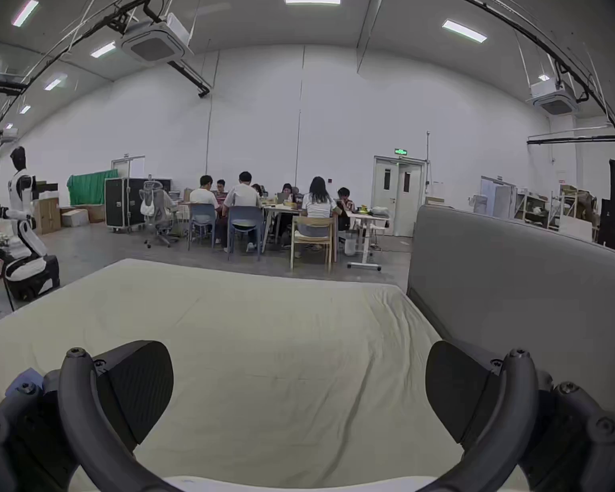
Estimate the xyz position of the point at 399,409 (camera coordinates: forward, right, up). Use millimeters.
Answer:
(483, 252, -442)

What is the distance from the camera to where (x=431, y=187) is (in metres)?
5.756

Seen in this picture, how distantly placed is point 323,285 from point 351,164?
5.084 metres

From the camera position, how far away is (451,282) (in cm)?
80.3

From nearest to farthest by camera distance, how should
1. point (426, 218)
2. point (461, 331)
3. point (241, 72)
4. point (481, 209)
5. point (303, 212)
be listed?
point (461, 331), point (426, 218), point (303, 212), point (481, 209), point (241, 72)

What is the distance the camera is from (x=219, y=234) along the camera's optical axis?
3.595m

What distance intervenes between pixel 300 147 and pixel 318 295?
5.262 meters

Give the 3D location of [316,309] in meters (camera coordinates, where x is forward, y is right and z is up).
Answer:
(1.024, 0.044, -0.294)

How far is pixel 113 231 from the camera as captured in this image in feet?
14.288

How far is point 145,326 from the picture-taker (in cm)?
71.2

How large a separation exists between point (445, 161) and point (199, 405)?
23.760 ft

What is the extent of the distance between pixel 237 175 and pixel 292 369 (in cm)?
594.3

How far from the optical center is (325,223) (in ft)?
9.556

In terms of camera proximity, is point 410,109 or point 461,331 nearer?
point 461,331

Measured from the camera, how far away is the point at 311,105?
5313mm

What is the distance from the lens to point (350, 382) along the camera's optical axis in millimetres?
596

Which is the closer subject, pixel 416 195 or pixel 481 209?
pixel 481 209

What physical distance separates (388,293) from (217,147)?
608.1 centimetres

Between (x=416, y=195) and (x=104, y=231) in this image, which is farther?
(x=416, y=195)

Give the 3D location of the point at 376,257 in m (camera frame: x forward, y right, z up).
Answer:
(3.960, 1.233, -0.215)

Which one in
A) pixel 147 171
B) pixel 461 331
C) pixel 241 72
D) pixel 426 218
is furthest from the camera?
pixel 147 171

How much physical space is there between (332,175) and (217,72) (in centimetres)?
464.9

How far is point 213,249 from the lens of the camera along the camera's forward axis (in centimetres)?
363.1
